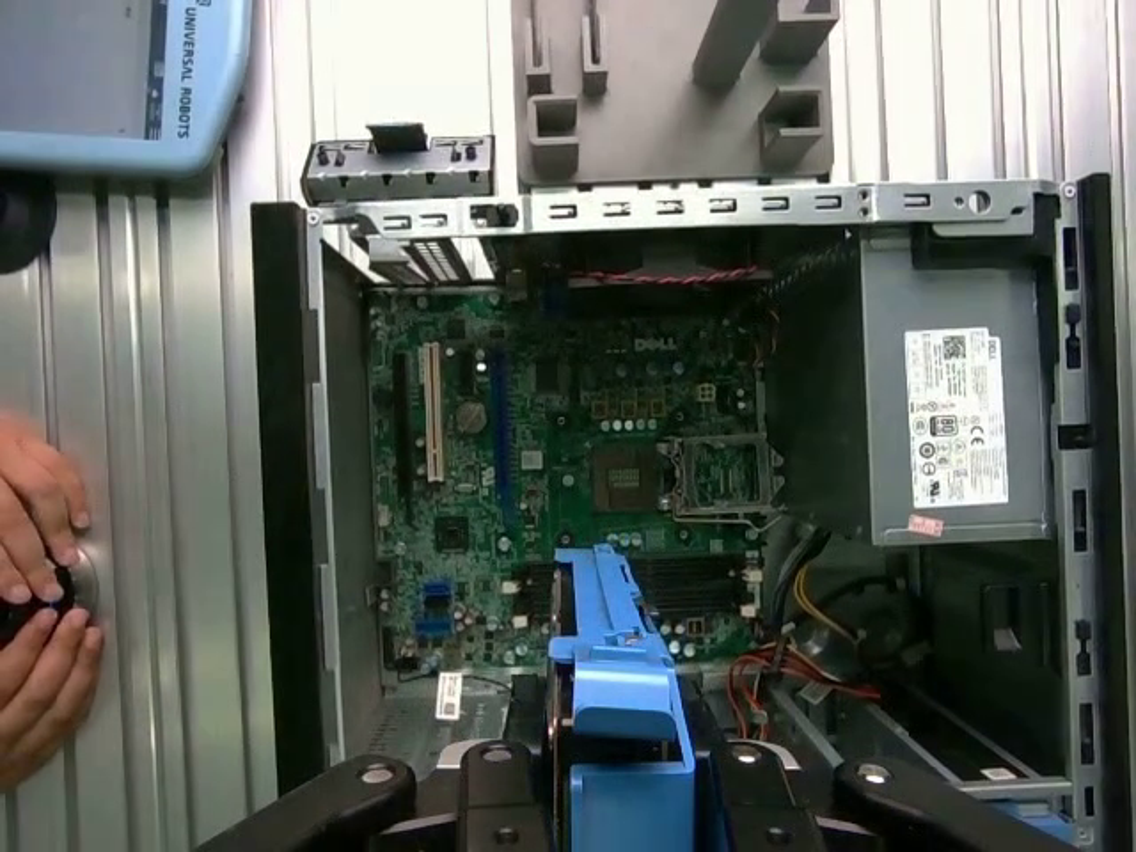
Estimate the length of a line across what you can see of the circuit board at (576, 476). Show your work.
True span ≈ 24.4 cm
Edge pixels: (375, 483), (766, 470)
Apparent span = √((766 - 375)² + (483 - 470)²) = 391 px
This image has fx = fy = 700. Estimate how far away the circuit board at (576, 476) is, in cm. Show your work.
Distance = focal length · true span / apparent span = 700 · 24.4 / 391 = 43.7 cm
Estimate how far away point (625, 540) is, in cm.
44.0
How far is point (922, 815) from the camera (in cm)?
9.6
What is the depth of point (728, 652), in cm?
45.0
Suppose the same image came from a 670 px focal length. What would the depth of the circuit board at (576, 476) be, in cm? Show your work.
Distance = focal length · true span / apparent span = 670 · 24.4 / 391 = 41.8 cm
